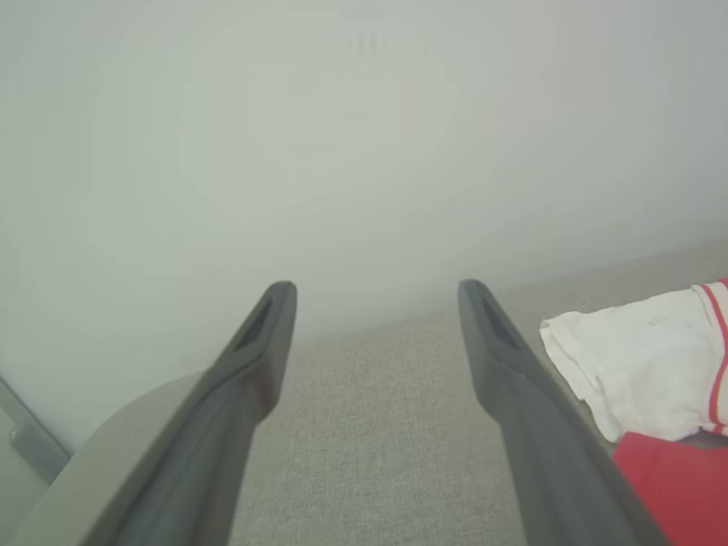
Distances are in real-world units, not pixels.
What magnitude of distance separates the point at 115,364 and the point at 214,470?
0.727 meters

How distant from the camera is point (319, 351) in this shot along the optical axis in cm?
41.7

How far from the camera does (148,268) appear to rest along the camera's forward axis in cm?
59.6

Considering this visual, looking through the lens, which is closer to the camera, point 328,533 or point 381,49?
point 328,533

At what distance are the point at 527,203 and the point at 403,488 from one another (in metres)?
0.408

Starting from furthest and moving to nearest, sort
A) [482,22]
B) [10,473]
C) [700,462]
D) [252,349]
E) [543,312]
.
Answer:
[10,473] → [482,22] → [543,312] → [700,462] → [252,349]

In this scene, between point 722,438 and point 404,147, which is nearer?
point 722,438

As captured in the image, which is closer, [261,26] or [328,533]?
[328,533]

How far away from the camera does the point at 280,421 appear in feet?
1.094

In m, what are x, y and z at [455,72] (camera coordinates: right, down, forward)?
(0.106, -0.234, 0.461)

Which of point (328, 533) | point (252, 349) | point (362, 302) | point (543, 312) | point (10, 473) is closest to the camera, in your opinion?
point (252, 349)

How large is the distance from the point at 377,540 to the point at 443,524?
3.7 centimetres

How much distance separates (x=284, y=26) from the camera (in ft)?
1.481

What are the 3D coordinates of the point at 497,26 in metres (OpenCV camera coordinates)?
(0.150, -0.277, 0.437)

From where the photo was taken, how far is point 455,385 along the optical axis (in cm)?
30.3

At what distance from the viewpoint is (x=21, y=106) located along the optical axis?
19.82 inches

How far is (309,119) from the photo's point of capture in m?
0.494

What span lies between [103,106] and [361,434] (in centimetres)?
48.9

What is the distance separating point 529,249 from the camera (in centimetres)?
55.2

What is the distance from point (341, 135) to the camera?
0.500m

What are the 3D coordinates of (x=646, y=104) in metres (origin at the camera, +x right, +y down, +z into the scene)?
(0.344, -0.206, 0.462)

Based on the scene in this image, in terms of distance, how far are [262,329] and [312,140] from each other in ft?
1.484

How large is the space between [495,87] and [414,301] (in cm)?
30.2
